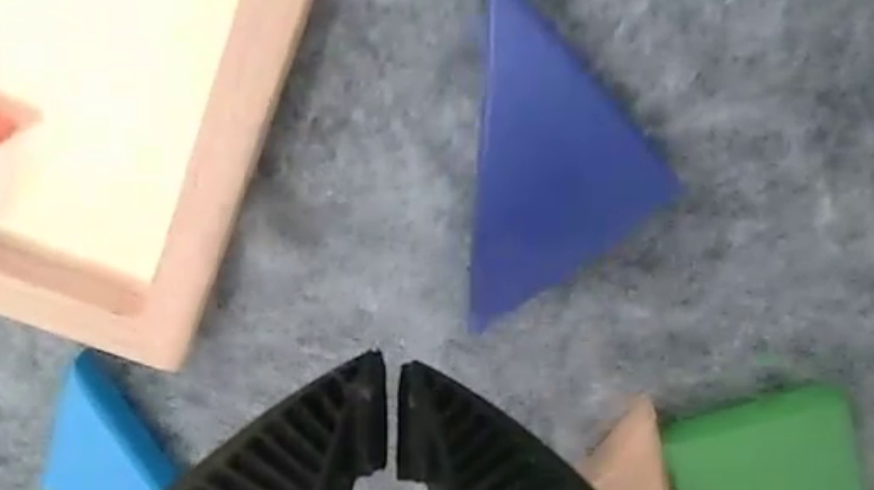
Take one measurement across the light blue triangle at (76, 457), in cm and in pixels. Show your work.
Physical size ≈ 2.5 cm
Edge pixels: (42, 483), (135, 416)
Apparent size = √((135 − 42)² + (483 − 416)²) = 115 px
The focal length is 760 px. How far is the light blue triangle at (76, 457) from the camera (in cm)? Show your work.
Depth = focal length × physical size ÷ apparent size = 760 × 2.5 ÷ 115 = 16.5 cm
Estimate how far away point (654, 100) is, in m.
0.132
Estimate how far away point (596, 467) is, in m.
0.164
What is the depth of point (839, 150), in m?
0.135
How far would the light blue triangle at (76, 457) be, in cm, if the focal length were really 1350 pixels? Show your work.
Depth = focal length × physical size ÷ apparent size = 1350 × 2.5 ÷ 115 = 29.3 cm
